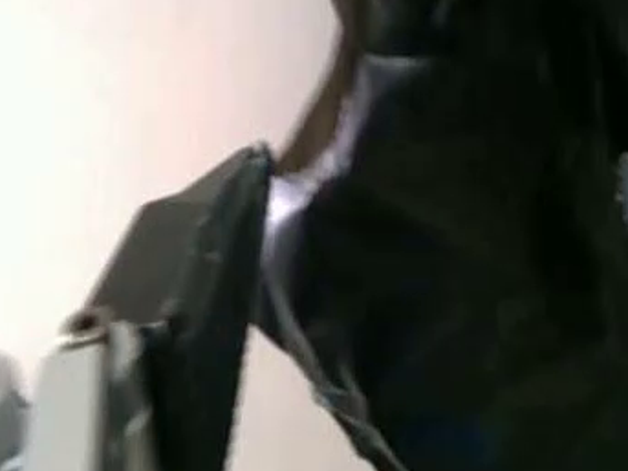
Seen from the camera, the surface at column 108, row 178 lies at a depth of 403mm.
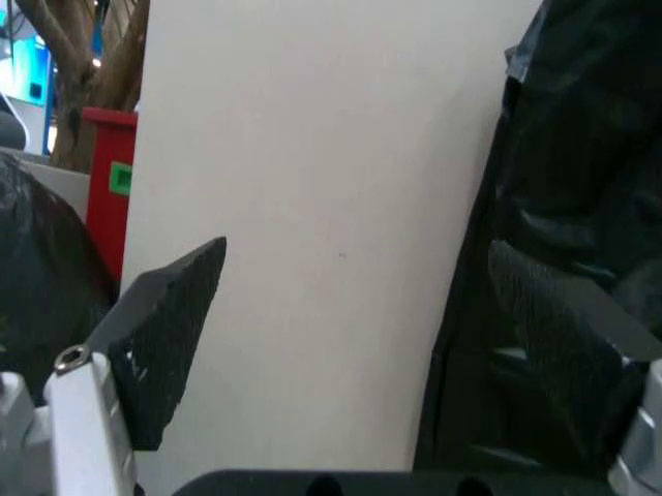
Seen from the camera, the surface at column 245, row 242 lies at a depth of 410mm.
